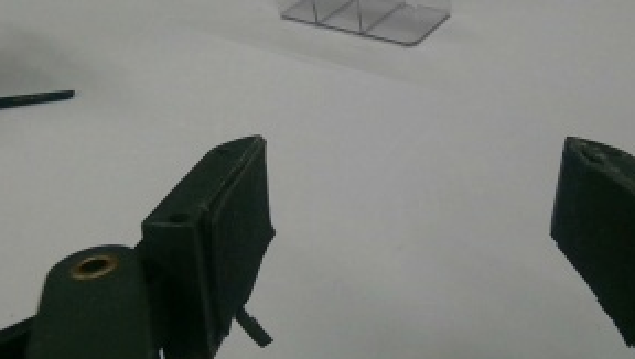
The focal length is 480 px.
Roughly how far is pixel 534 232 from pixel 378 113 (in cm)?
11.4

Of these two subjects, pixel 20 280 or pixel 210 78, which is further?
pixel 210 78

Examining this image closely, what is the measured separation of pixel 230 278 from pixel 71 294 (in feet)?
0.08

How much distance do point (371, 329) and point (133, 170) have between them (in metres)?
0.16

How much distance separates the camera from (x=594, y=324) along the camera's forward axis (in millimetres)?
159

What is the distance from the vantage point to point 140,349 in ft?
0.18

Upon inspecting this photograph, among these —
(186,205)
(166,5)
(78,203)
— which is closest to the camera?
(186,205)

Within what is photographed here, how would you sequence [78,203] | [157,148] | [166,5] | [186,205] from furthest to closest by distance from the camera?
1. [166,5]
2. [157,148]
3. [78,203]
4. [186,205]

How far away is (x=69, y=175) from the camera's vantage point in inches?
10.95

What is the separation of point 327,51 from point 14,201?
203 mm

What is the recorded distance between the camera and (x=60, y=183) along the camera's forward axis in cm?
27.4

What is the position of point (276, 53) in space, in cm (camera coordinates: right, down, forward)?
(-2.8, -9.0, 34.3)

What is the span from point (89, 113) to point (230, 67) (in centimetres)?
9.4

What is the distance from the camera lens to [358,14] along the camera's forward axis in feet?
1.07

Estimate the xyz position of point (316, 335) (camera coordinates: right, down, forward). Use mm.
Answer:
(0, 57, 179)

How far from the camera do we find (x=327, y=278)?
0.643 ft

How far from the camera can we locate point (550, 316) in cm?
16.5

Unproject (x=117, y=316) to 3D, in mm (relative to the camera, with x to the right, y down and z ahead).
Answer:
(-24, 16, 61)

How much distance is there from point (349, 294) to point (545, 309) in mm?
73

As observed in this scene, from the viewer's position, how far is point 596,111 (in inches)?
9.36

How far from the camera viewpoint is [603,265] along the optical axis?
3.20 inches

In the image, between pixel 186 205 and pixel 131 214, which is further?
pixel 131 214

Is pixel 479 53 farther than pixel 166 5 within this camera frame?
No
